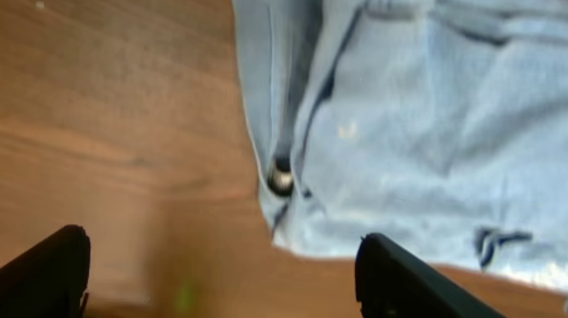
### In the image from the wrist camera, what shift lines the gripper up on the cloth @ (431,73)?
8.4 cm right, 1.1 cm up

### Given the gripper's current pointing direction, how far ahead of the fingertips is the cloth?
8.2 cm

